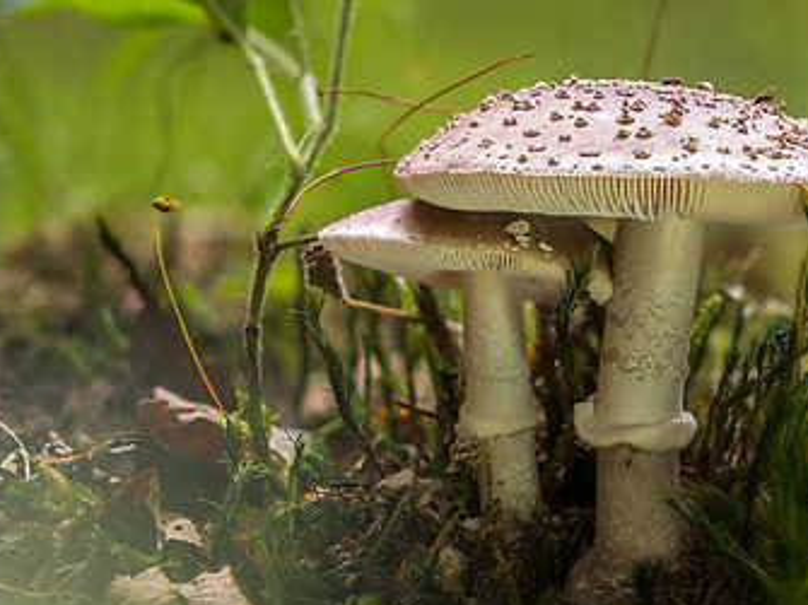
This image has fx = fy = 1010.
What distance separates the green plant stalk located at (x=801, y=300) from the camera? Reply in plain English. The depth is 7.1 inches.
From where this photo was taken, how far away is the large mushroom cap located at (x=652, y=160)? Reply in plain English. 6.1 inches, roughly.
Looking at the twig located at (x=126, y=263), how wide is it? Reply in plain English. roughly 0.1 inches
